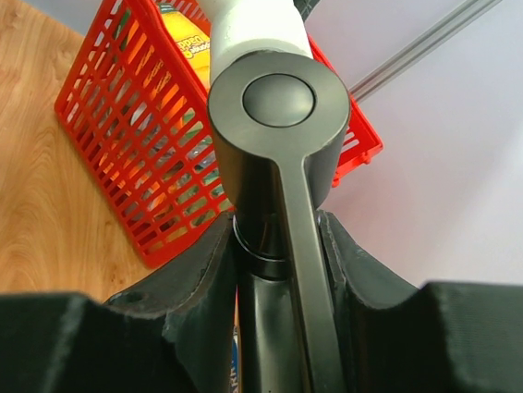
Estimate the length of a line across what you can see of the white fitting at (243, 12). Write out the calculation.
True size ~ 3.1 cm
Opposite edges: (210, 22), (292, 0)
Size in pixels = sqrt((292 - 210)**2 + (22 - 0)**2) = 85 px
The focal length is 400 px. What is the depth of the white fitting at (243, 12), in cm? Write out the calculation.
Distance from the camera = focal length * true size / size in pixels = 400 * 3.1 / 85 = 14.6 cm
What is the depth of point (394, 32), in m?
0.821
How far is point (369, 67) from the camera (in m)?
0.887
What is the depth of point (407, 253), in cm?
71.9
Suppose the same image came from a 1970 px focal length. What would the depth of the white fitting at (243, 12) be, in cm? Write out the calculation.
Distance from the camera = focal length * true size / size in pixels = 1970 * 3.1 / 85 = 71.8 cm
